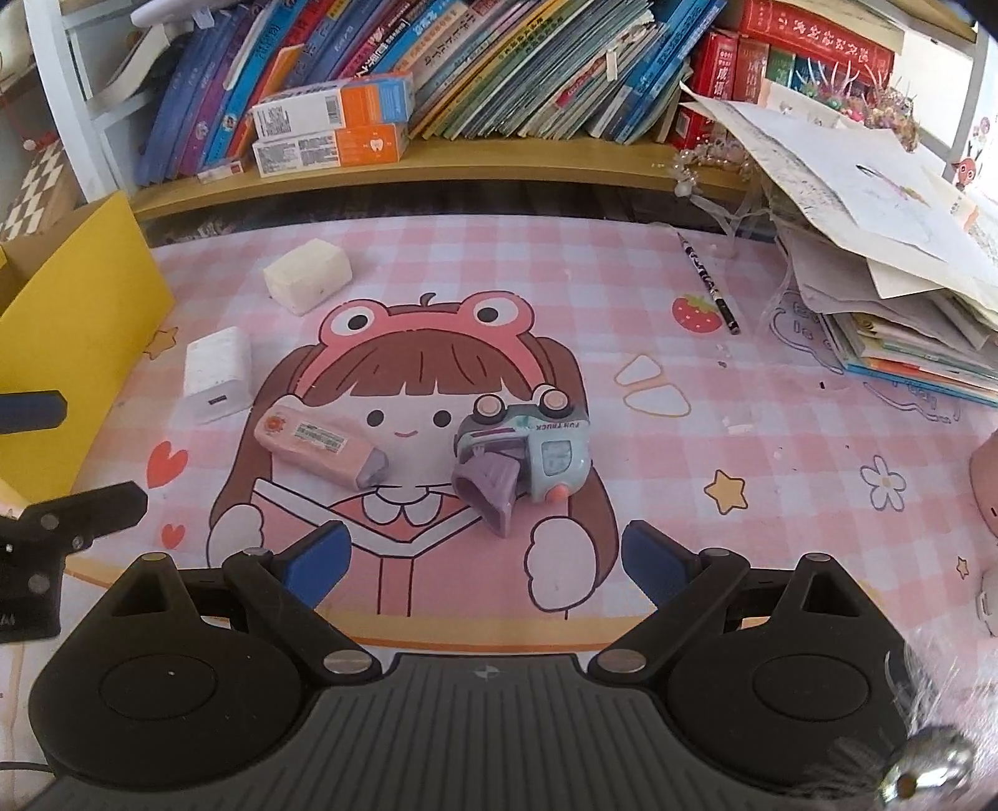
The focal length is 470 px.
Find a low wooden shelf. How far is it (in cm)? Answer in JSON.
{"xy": [436, 156], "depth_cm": 38.1}
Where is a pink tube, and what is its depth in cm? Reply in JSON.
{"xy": [321, 450], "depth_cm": 22.0}
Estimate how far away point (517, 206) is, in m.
0.514
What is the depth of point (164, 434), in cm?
24.9
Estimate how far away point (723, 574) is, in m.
0.077
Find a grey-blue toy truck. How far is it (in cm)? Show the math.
Location: (528, 456)
Edges: (454, 488), (584, 411)
Apparent span = sqrt((584 - 454)^2 + (488 - 411)^2) = 151 px
Physical span: about 6.6 cm
Depth = focal length * physical span / apparent span = 470 * 6.6 / 151 = 20.5 cm
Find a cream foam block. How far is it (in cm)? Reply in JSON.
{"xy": [306, 281], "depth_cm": 29.5}
